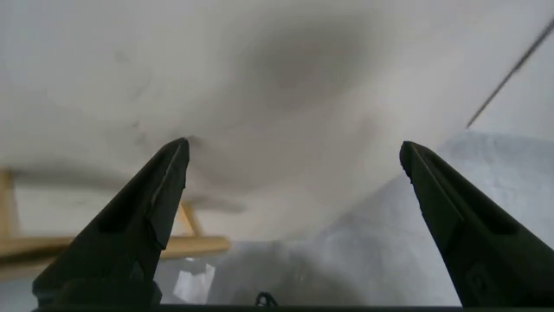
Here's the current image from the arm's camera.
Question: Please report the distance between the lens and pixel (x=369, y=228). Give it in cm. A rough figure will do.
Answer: about 69 cm

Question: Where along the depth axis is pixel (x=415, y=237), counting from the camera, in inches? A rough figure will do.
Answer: about 26 in

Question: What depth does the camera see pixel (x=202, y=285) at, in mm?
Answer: about 798 mm

